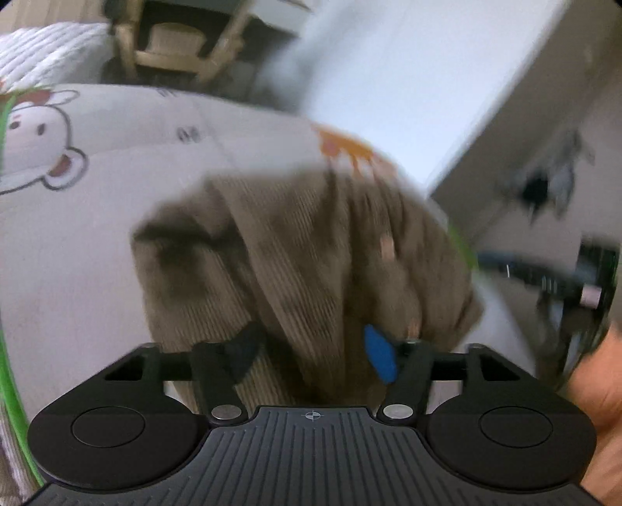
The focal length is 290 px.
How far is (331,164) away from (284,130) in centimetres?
9.0

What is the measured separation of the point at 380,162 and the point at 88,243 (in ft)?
1.627

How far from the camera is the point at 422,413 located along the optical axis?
6.2 cm

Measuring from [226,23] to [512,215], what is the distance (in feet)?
4.515

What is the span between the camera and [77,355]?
0.435 ft

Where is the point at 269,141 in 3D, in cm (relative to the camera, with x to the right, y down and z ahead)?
(-6.4, -16.9, 38.3)

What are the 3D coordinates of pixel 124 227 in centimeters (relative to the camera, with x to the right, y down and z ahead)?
(-16.2, -2.9, 20.8)

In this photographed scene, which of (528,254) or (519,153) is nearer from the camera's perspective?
(519,153)

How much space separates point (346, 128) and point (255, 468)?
115.7cm

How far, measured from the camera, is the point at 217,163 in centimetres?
31.6

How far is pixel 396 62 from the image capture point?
2.651ft

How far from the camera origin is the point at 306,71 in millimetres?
1199

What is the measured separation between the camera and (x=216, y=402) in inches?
2.50

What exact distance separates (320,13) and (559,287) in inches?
60.37

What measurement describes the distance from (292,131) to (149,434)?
44.2cm

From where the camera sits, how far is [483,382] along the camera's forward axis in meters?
0.066

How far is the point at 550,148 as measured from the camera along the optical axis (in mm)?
832

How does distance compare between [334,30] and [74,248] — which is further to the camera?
[334,30]

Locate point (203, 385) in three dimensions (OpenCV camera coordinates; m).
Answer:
(-0.030, 0.034, 0.070)

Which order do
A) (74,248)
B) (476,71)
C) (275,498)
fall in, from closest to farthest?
(275,498)
(74,248)
(476,71)

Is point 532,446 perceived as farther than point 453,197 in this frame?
No

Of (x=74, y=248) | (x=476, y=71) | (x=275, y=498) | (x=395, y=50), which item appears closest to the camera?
(x=275, y=498)

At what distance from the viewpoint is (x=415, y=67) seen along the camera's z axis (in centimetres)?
75.3
